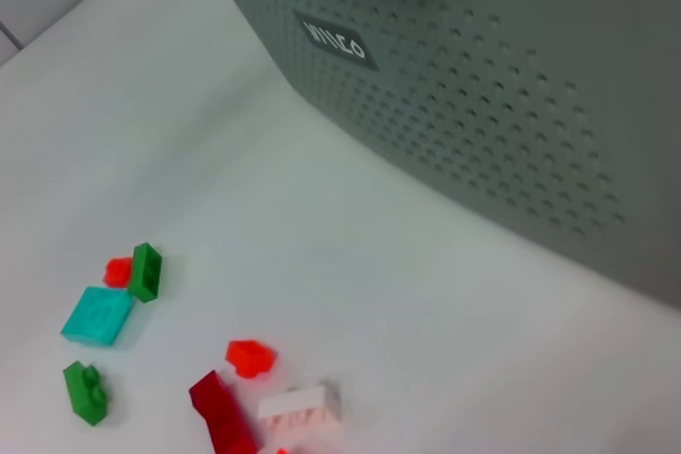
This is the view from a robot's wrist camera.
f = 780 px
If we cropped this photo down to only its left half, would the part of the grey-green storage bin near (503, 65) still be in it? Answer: no
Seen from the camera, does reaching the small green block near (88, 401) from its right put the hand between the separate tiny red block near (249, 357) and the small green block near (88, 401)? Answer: yes
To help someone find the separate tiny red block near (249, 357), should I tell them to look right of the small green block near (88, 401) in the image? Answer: yes
